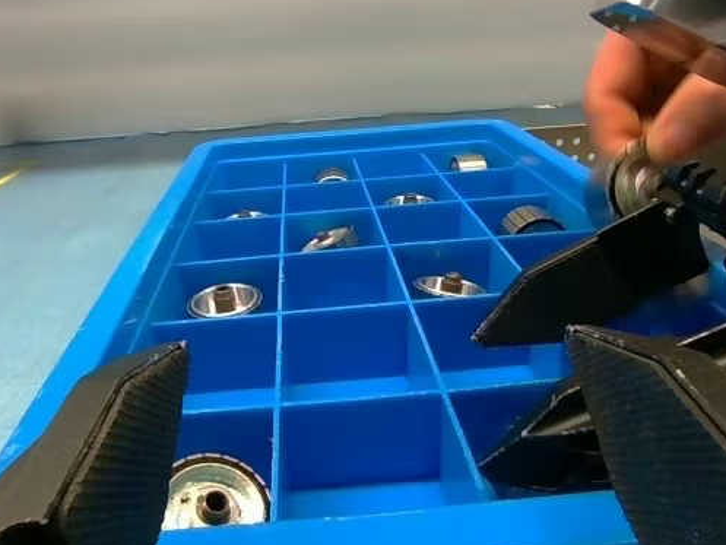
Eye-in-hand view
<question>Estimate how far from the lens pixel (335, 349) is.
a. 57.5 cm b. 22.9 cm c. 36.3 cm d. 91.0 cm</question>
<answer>b</answer>
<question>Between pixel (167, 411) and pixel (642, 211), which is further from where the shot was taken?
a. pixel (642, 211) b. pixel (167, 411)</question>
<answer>a</answer>
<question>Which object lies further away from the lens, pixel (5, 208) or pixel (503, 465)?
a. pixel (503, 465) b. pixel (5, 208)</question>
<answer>b</answer>
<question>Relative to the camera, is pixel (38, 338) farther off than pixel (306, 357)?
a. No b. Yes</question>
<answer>b</answer>
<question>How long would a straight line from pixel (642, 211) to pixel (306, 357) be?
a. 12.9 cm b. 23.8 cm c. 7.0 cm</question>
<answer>a</answer>
